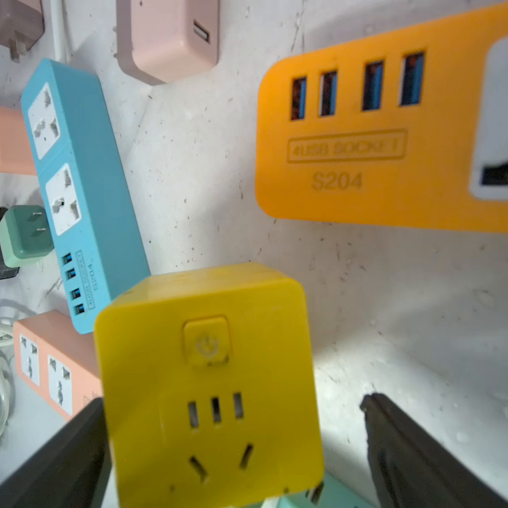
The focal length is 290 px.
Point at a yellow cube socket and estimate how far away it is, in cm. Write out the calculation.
Position in the image: (207, 378)
Endpoints: (104, 403), (313, 375)
Size in the image = √((313 − 104)² + (403 − 375)²) = 211 px
Actual size ≈ 5.3 cm
Distance = focal length × actual size / size in the image = 290 × 5.3 / 211 = 7.3 cm
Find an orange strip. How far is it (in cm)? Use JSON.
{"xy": [361, 145], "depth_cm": 8.3}
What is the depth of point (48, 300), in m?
0.275
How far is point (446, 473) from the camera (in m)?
0.063
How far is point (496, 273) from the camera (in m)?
0.092
